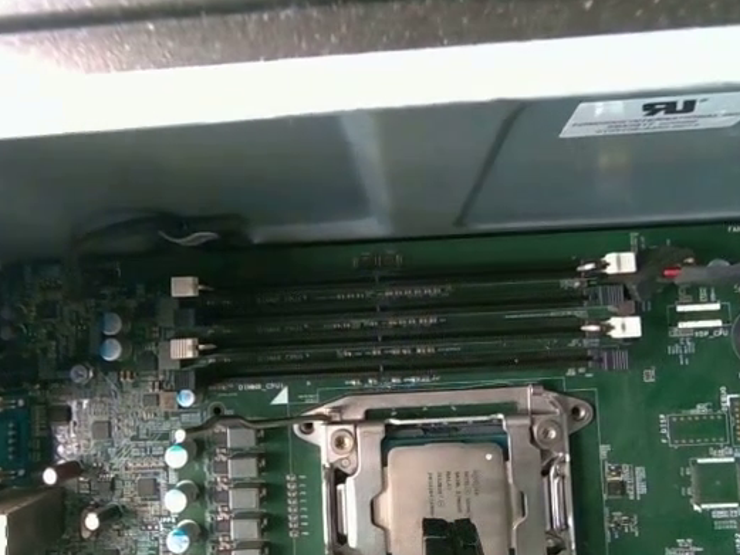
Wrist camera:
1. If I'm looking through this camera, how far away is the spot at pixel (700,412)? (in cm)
18.8 centimetres
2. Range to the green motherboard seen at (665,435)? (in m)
0.188 metres
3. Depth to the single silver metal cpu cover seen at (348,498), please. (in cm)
18.7 centimetres
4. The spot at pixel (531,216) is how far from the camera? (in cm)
18.2 centimetres
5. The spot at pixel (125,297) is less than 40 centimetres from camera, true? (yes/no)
Yes
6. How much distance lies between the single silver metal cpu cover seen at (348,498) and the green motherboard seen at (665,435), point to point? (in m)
0.110 metres
